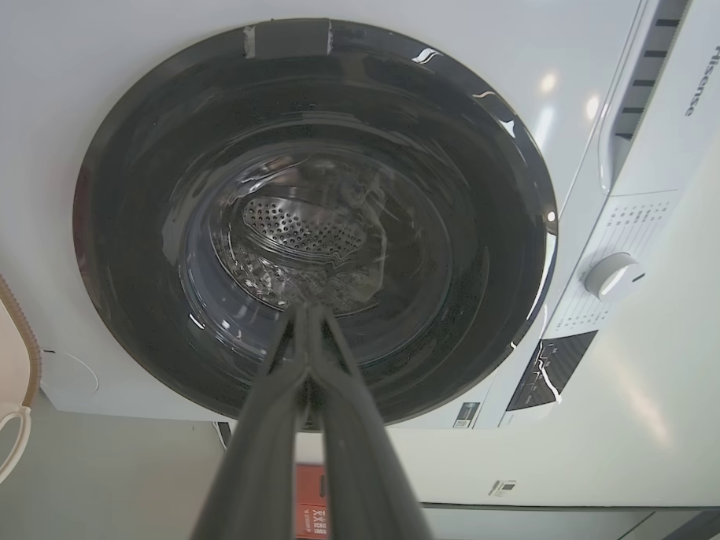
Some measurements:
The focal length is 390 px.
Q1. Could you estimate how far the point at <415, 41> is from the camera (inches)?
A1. 12.1 inches

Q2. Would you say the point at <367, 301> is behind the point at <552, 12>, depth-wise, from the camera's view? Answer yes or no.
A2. yes

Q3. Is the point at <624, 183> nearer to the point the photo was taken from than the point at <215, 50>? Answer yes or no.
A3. no

